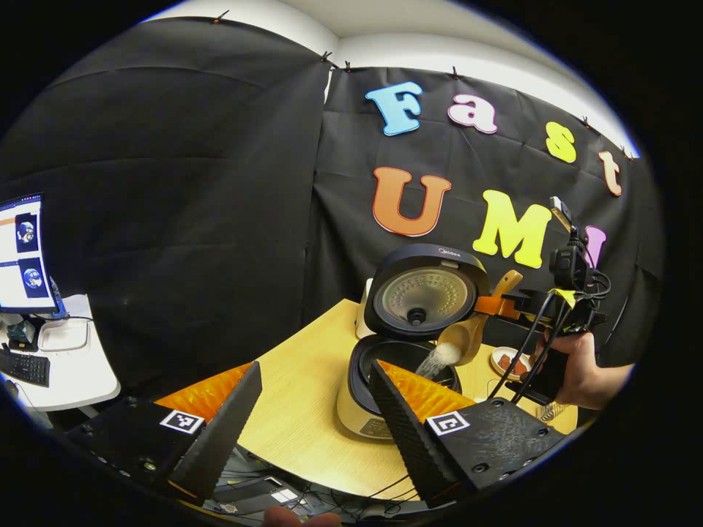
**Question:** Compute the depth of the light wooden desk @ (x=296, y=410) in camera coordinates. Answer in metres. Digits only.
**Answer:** 0.362

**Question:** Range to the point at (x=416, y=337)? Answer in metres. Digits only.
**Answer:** 0.459

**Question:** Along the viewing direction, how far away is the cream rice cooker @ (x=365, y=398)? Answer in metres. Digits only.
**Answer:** 0.307

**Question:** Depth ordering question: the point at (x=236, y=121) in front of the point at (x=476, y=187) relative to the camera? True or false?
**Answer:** True.

